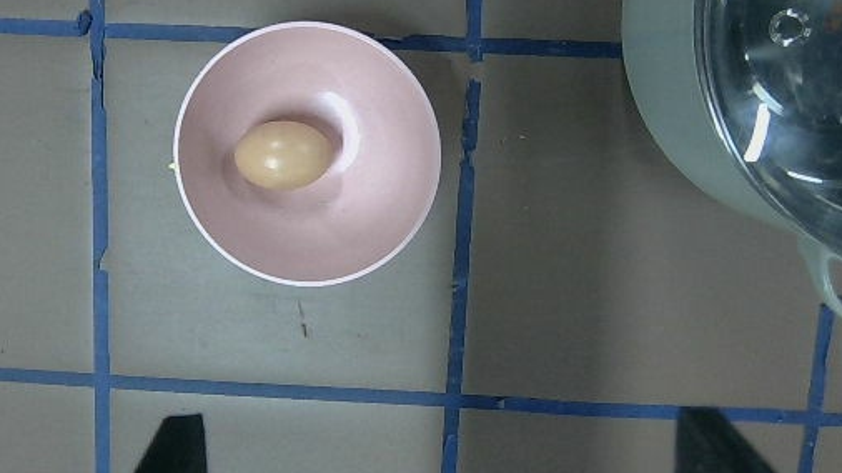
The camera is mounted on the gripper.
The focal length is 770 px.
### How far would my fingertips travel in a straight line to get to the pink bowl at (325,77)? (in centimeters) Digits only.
33.5

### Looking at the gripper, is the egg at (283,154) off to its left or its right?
left

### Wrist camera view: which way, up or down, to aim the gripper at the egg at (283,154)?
up

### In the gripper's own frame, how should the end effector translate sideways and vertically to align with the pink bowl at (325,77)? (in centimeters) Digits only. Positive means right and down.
-4.4, -7.2

